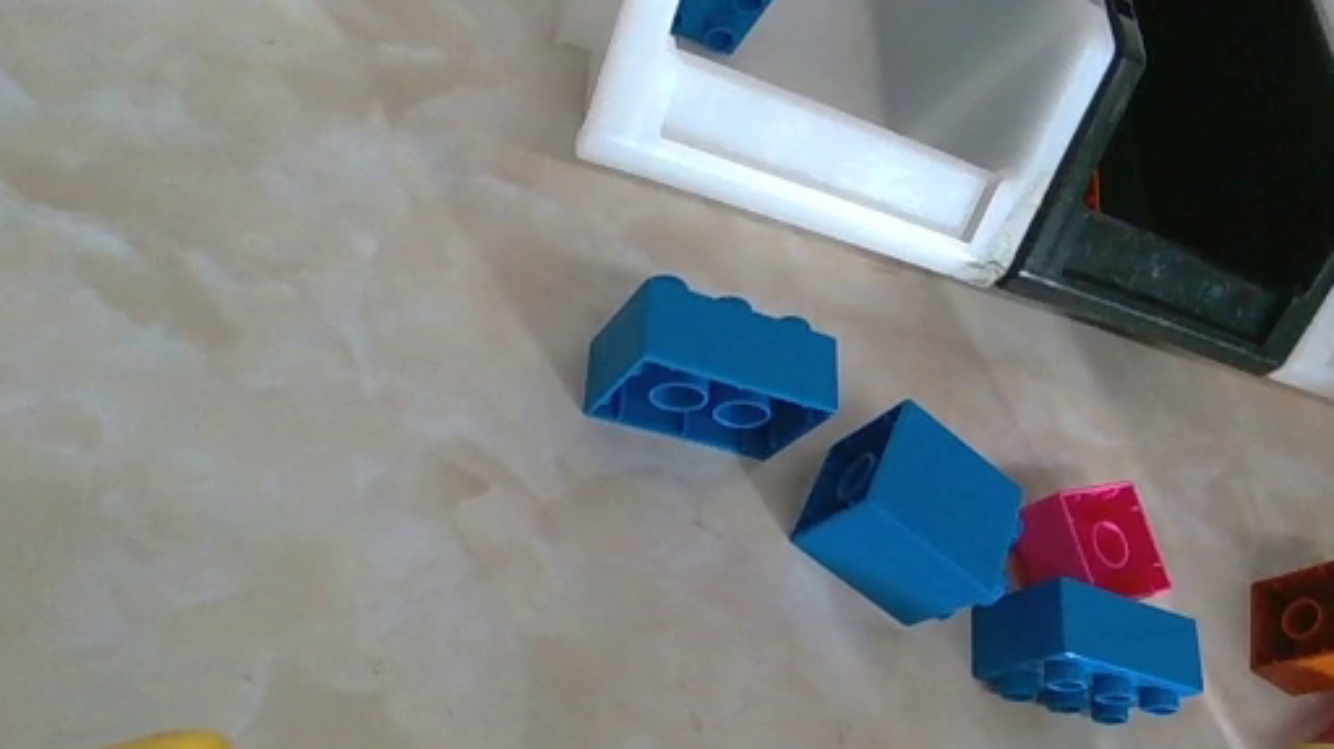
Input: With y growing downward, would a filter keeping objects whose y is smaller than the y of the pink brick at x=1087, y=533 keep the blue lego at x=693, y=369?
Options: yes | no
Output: yes
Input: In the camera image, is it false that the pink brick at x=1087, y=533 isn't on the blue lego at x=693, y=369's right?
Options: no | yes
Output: yes
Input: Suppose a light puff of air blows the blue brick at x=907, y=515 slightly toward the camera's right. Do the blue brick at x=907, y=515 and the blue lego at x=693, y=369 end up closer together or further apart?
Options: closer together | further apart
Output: further apart
